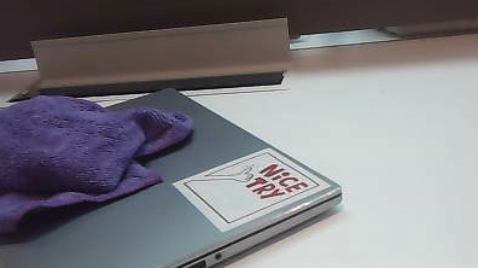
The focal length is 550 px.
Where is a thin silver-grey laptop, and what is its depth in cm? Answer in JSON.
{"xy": [232, 191], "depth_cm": 41.5}
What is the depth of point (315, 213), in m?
0.396
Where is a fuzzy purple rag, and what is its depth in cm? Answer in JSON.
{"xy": [39, 153], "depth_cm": 41.8}
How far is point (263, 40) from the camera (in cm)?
73.8
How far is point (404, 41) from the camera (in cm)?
76.0
